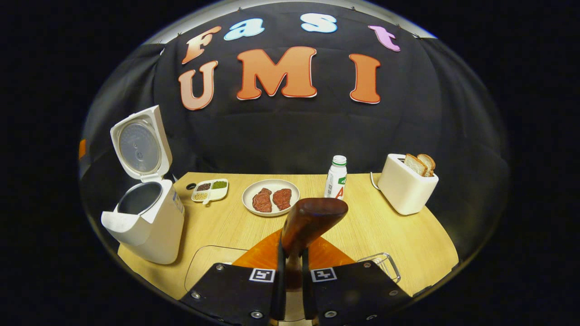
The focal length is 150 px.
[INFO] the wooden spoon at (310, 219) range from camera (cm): 6.9
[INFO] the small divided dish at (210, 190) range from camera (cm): 55.0
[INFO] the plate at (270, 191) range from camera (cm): 54.4
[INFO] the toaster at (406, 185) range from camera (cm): 33.4
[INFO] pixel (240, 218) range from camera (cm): 42.0
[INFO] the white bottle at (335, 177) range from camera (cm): 38.1
